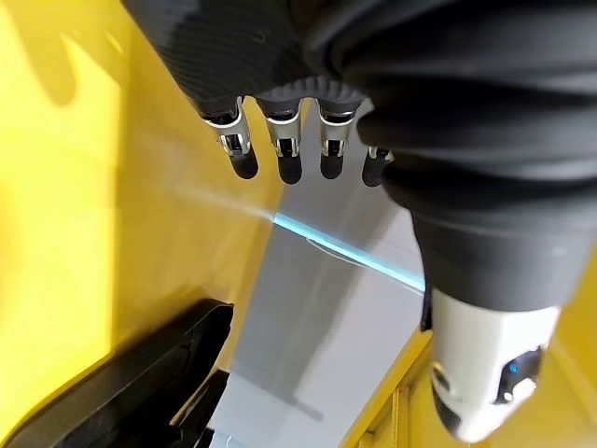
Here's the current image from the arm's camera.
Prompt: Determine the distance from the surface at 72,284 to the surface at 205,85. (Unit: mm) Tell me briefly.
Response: The distance is about 174 millimetres.

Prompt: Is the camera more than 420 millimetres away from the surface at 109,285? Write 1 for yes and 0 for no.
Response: 0

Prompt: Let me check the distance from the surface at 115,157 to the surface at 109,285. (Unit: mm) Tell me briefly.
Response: Around 101 millimetres, point to point.

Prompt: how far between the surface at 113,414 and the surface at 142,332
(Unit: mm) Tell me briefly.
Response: About 72 millimetres apart.

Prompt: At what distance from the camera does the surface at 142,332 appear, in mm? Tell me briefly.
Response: Looks like 294 millimetres.

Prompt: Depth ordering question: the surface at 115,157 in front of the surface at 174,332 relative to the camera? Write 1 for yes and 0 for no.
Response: 1

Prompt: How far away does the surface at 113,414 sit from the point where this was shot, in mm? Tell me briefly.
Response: Around 252 millimetres.

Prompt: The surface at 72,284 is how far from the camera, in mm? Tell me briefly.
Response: Somewhere near 191 millimetres.

